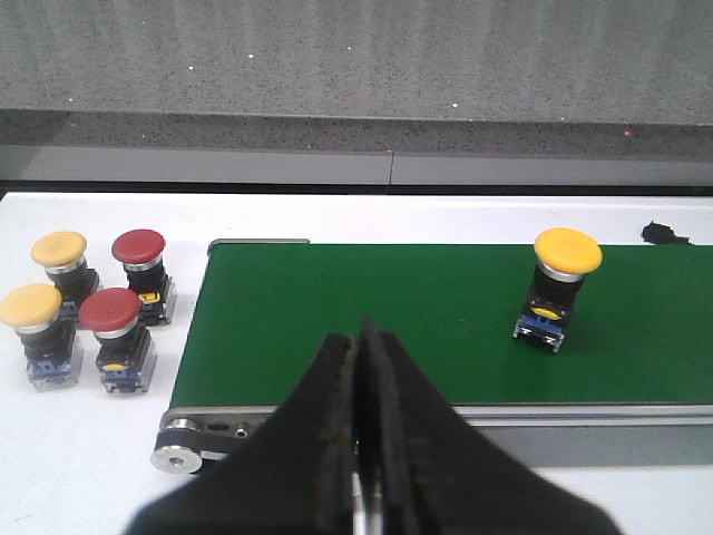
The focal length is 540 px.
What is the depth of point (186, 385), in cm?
32.8
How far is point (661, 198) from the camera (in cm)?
62.1
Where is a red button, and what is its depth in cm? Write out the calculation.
Position in the image: (139, 245)
Endpoints: (113, 246), (164, 246)
Size in the image = 164 - 113 = 51 px
Actual size ≈ 3.7 cm
Depth = focal length * actual size / size in the image = 540 * 3.7 / 51 = 39.2 cm
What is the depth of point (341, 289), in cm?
39.7
